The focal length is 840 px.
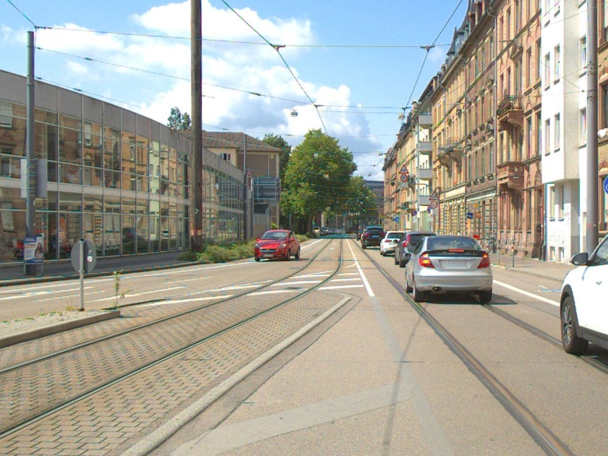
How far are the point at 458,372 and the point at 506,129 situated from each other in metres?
39.7

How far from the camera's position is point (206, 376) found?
29.5 feet

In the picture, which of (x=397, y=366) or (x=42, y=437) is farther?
(x=397, y=366)

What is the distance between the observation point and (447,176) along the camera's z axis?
253 ft

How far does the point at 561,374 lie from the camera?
8.95 meters

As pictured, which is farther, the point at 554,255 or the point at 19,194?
the point at 554,255

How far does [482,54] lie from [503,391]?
52.4 m

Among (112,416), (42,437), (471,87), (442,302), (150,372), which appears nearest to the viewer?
(42,437)

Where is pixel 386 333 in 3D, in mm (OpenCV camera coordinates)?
(1239, 1519, 12612)

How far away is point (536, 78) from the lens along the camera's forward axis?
41395 millimetres

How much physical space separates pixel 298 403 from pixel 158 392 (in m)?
1.47

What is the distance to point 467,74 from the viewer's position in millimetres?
63935

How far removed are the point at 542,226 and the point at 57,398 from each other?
34.1 meters

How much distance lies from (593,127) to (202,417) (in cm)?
2516

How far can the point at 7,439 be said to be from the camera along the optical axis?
656cm

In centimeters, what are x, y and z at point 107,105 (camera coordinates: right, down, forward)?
(-926, -555, 4070)

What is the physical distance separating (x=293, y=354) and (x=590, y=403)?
4097 millimetres

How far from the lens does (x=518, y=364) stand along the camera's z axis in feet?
31.3

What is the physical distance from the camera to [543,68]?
37015 mm

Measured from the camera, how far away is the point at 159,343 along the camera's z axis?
11667 millimetres

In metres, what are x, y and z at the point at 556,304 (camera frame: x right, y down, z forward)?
(5.48, 1.58, 17.85)

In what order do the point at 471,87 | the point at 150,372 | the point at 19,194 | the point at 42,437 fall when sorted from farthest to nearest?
the point at 471,87, the point at 19,194, the point at 150,372, the point at 42,437

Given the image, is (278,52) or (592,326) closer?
(592,326)
